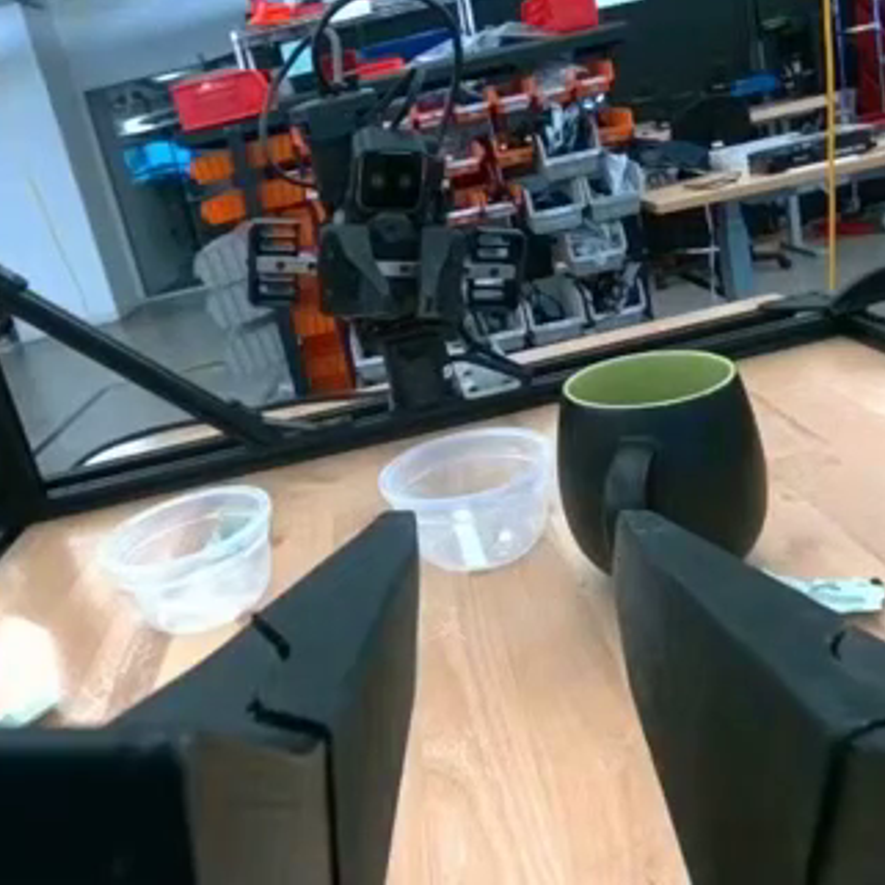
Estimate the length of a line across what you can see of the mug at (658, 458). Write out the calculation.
Actual span ≈ 9.0 cm
Edge pixels: (557, 470), (760, 446)
Span in the image = √((760 − 557)² + (470 − 446)²) = 204 px
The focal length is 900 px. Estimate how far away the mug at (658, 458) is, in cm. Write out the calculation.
Distance from the camera = focal length × actual span ÷ span in the image = 900 × 9.0 ÷ 204 = 39.7 cm
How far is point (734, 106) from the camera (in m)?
3.489
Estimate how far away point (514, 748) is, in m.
0.365
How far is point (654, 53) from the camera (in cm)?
394.5
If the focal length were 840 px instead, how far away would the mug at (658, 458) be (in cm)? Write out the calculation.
Distance from the camera = focal length × actual span ÷ span in the image = 840 × 9.0 ÷ 204 = 37.1 cm
